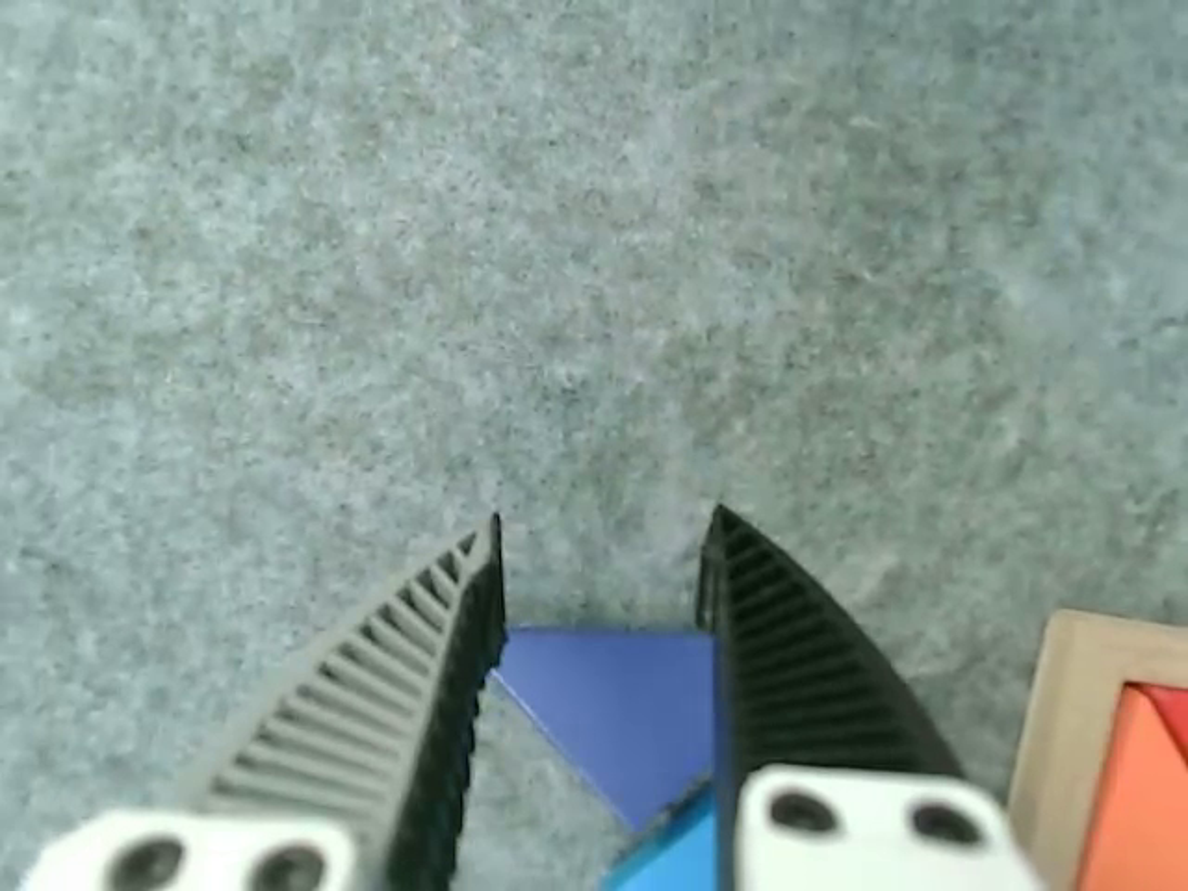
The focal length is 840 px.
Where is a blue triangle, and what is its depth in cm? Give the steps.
Pixel: (620, 700)
Endpoints: (602, 794), (606, 631)
Span in pixels = √((606 - 602)² + (794 - 631)²) = 163 px
True span ≈ 2.8 cm
Distance from the camera = focal length · true span / span in pixels = 840 · 2.8 / 163 = 14.4 cm
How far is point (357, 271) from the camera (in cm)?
14.8
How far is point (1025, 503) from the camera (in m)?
0.156
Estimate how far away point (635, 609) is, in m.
0.154
